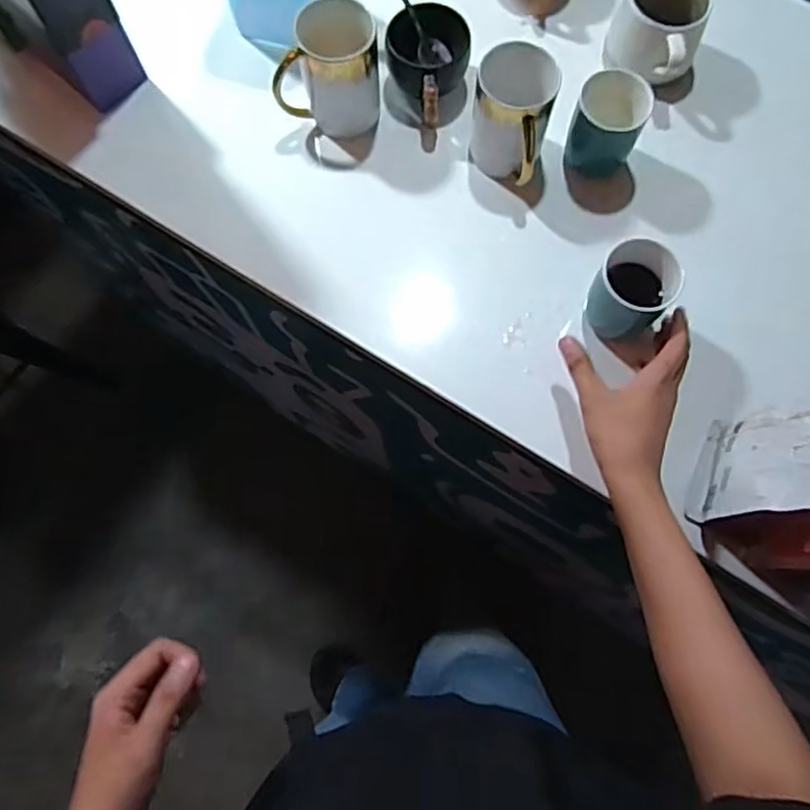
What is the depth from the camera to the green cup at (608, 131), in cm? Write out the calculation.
Edge pixels: (627, 71), (588, 179)
True span parallel to the image plane ≈ 10.7 cm
Apparent span = √((627 − 588)² + (179 − 71)²) = 115 px
Focal length ≈ 670 px
Depth = focal length × true span ÷ apparent span = 670 × 10.7 ÷ 115 = 62.3 cm
